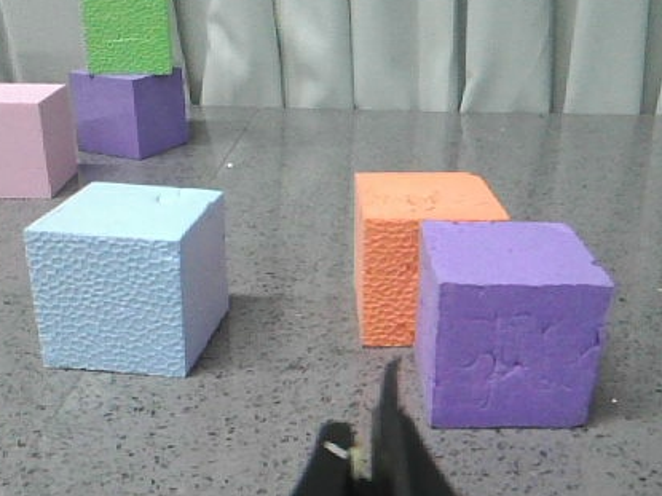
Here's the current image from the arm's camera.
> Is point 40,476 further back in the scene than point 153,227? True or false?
False
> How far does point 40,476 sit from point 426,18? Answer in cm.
Somewhere around 59.0 cm.
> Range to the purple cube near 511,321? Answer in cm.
The purple cube near 511,321 sits about 26.4 cm away.
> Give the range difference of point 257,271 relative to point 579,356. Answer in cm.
Point 257,271 is 14.1 cm farther back.
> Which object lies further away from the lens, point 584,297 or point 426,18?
Point 426,18 is more distant.
